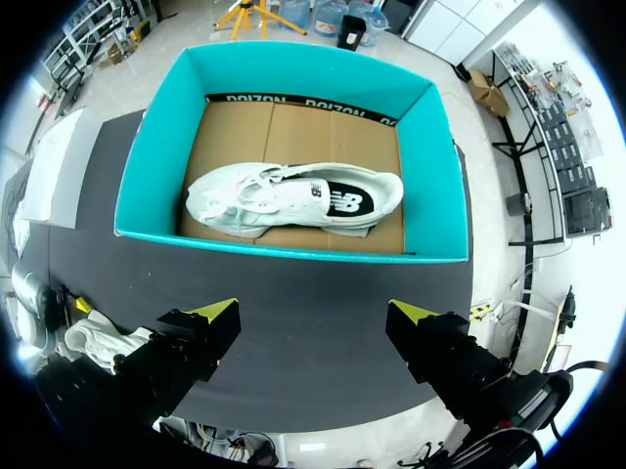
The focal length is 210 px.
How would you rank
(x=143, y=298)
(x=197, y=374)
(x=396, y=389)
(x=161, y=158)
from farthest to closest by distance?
(x=396, y=389), (x=143, y=298), (x=161, y=158), (x=197, y=374)

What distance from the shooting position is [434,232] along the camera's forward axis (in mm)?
267

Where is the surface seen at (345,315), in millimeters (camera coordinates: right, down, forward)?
(52, 143, 326)

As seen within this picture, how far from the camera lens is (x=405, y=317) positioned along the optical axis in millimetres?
88

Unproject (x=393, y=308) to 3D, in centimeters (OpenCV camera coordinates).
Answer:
(4.3, 4.2, 10.2)

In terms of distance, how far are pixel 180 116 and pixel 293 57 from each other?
19.4cm

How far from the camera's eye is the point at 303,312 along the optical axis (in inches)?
12.43

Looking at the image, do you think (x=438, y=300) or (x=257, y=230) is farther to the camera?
(x=438, y=300)

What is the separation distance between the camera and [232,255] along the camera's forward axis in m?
0.307

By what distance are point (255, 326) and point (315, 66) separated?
1.386 ft

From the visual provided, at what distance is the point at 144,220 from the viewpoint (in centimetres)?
19.2

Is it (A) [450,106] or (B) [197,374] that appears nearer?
(B) [197,374]

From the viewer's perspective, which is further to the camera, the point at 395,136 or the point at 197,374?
the point at 395,136

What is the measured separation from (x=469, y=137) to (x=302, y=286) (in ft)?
6.878

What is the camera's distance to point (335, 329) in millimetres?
321

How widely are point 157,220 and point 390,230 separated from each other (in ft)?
1.206

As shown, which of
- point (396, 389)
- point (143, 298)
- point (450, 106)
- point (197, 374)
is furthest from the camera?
point (450, 106)

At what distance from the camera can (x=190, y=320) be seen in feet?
0.207

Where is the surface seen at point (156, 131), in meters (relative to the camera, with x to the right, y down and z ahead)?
(-0.201, -0.127, 0.184)

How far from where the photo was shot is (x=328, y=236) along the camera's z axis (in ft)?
1.066

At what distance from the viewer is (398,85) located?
26.0cm

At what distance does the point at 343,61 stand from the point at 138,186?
1.062ft

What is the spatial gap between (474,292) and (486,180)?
3.349 feet
